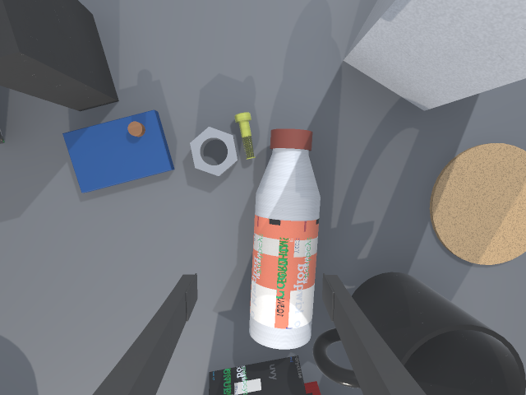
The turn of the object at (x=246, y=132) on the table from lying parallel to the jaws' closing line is 79°.
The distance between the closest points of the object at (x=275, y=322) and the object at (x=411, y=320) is 0.4 cm.
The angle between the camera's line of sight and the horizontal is 84°.
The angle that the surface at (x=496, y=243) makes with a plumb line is 90°.
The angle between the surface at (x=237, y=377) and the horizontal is 61°.
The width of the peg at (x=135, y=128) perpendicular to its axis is 1.0 cm.
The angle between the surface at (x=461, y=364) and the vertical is 0°.
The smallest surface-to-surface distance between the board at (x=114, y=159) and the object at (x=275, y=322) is 6.7 cm.
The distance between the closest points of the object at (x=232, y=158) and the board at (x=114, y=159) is 1.9 cm.
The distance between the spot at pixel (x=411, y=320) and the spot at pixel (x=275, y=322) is 8.6 cm.
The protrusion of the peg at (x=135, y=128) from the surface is 0.6 cm.
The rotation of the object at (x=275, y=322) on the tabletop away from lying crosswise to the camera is 87°.
